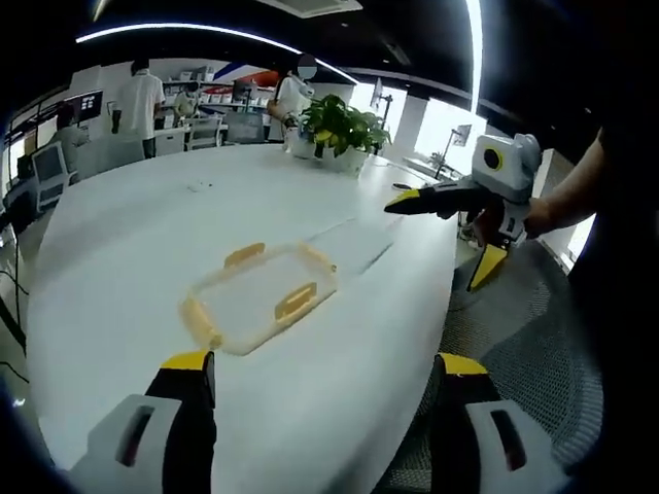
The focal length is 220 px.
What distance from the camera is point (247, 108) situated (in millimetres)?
3289

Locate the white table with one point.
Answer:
(124, 226)

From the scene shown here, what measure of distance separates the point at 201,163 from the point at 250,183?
13.32 inches

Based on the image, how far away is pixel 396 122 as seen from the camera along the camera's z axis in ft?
14.345

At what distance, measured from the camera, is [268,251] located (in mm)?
320

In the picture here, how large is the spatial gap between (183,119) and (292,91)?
2.636 metres

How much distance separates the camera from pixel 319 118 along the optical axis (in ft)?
2.562

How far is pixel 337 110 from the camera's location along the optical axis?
2.464 ft

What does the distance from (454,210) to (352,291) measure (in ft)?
0.574

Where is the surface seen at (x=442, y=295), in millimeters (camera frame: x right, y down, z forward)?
(191, 69, 322)

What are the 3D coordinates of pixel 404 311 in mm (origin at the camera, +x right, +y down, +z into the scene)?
(105, 77, 277)

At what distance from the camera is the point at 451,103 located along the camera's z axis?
140.78 inches

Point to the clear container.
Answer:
(259,298)

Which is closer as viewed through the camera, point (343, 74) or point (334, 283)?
point (334, 283)

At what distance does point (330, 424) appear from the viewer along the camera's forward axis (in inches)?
5.56

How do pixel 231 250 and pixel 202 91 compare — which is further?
pixel 202 91

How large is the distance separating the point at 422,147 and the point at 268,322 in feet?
17.357

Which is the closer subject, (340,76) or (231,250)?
(231,250)

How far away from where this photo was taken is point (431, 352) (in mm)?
223
